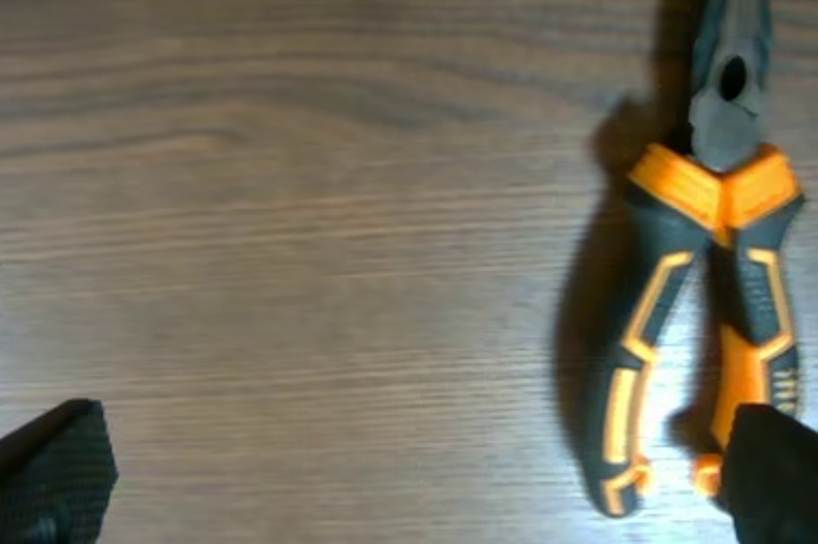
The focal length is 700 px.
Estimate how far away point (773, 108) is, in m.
0.176
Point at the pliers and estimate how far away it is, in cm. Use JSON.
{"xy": [713, 194], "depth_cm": 16.2}
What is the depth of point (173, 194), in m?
0.184
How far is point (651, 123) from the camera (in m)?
0.177
